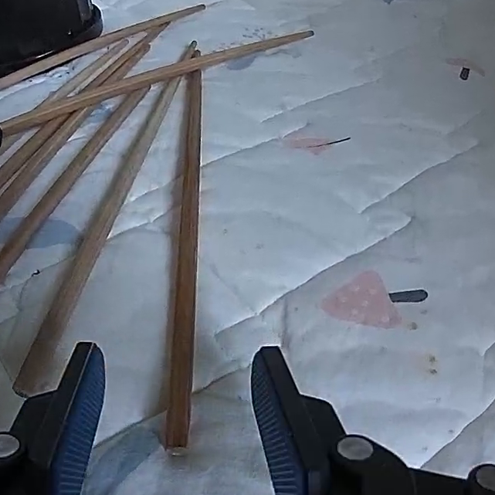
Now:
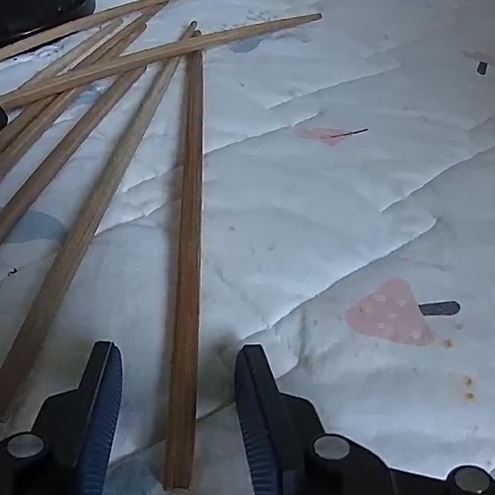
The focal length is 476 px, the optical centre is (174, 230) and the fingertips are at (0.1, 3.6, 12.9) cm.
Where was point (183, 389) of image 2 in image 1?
[182, 368]
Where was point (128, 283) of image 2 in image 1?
[135, 280]
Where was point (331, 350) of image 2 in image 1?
[309, 332]
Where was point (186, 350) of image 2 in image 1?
[184, 335]
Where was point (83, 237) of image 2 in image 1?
[97, 241]
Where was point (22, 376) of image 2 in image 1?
[47, 359]
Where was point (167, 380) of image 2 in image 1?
[169, 360]
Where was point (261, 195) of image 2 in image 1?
[251, 201]
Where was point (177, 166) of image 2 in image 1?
[178, 177]
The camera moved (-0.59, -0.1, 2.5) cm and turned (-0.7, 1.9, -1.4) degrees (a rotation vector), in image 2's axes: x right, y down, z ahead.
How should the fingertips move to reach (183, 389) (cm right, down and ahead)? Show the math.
In image 1: (182, 368)
Lens distortion: too large to triangulate
Estimated depth ≈ 11.9 cm
Right of the camera = (x - centre x) · depth / focal length = (183 - 174) · 11.9 / 476 = 0.2 cm
Down from the camera = (y - centre y) · depth / focal length = (389 - 230) · 11.9 / 476 = 4.0 cm
Offset = (right, down, depth) - fingertips = (0.2, 4.0, 11.9) - (0.1, 3.6, 12.9) = (0.1, 0.4, -1.0) cm
Is that point where the fingertips would close? yes
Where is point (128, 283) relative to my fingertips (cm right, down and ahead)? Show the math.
In image 1: (135, 280)
Lens distortion: small
Without the rotation = (135, 280) rotated by (0.7, -1.9, 1.4) degrees = (118, 273)
Disparity in x = 118 - 128 = -10 px
Pixels from centre = 118 - 174 = -56 px
Depth = (focal length · move right - pixels from centre · move ahead) / disparity = (476 · (-0.59) - (-56) · 2.5) / (-10) = (-280.84 - (-140)) / (-10) = -140.84 / (-10) = 14.1 cm
Right of the camera = (x - centre x) · depth / focal length = (128 - 174) · 14.1 / 476 = -1.4 cm
Down from the camera = (y - centre y) · depth / focal length = (283 - 230) · 14.1 / 476 = 1.6 cm
Offset = (right, down, depth) - fingertips = (-1.4, 1.6, 14.1) - (0.1, 3.6, 12.9) = (-1.5, -2.0, 1.2) cm
Is that point where the fingertips would close? no
